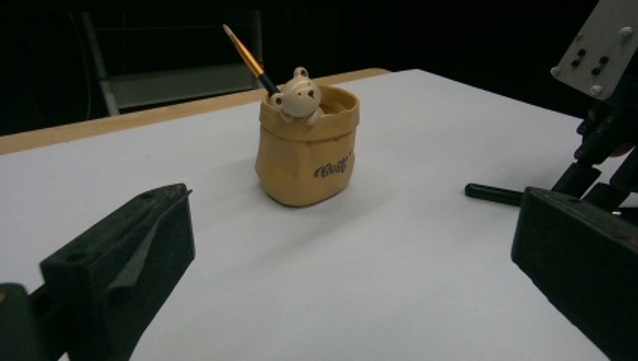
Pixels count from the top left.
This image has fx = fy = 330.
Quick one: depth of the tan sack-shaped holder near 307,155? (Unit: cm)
Somewhere near 23.9 centimetres.
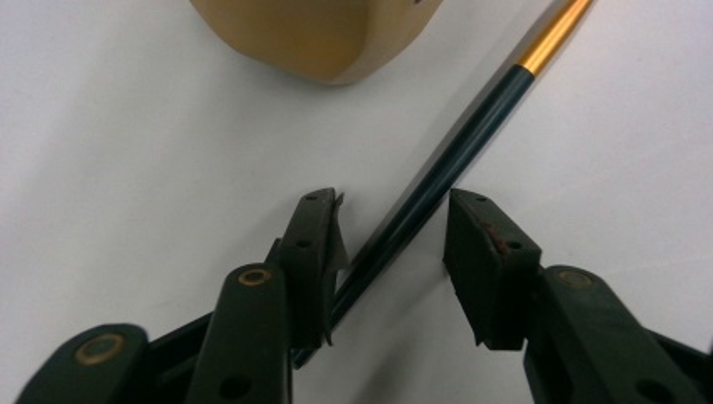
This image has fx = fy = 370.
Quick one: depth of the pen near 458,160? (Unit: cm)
Somewhere near 10.3 centimetres.
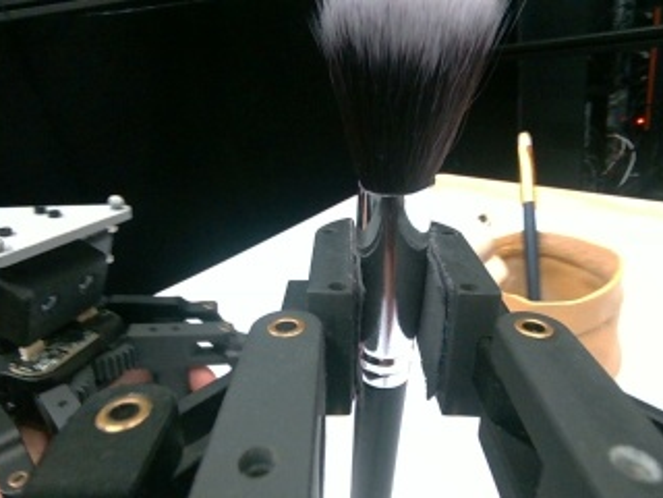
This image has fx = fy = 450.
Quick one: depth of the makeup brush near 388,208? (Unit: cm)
Somewhere near 8.6 centimetres.
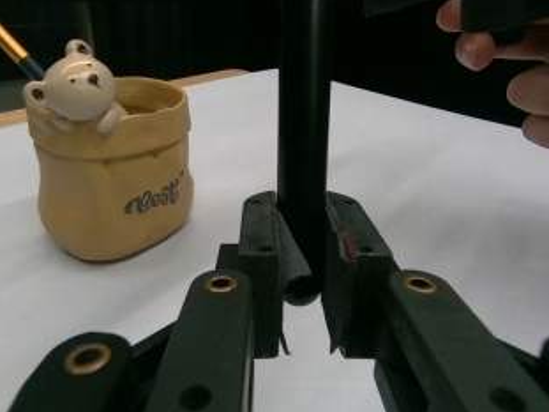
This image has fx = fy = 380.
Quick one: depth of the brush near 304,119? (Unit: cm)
Somewhere near 7.9 centimetres.
